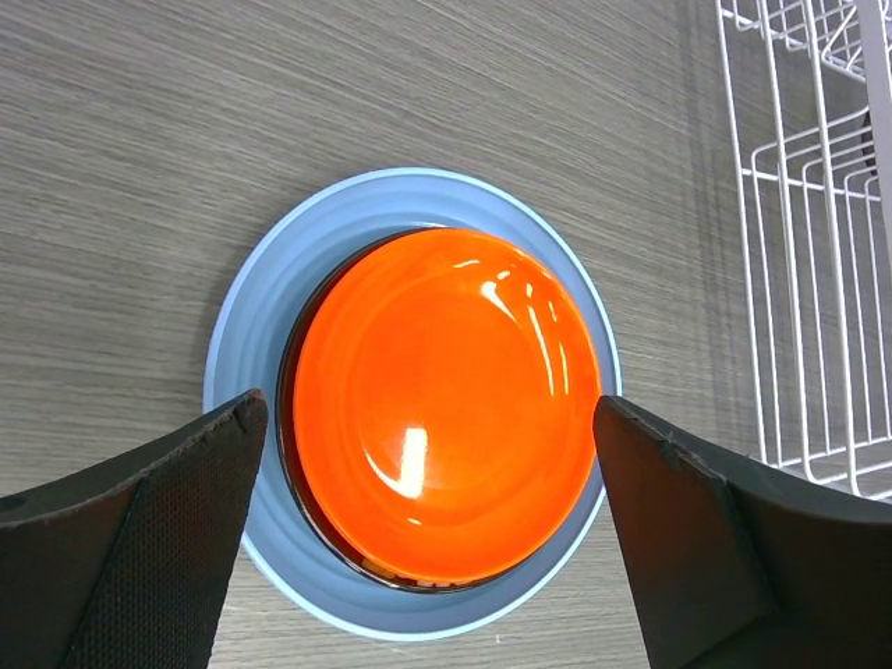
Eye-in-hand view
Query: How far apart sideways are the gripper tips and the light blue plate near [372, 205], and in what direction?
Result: Probably 1.1 inches left.
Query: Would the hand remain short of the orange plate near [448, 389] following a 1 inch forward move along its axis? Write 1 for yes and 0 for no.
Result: 1
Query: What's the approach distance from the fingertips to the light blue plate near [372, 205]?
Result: Around 4.4 inches to go.
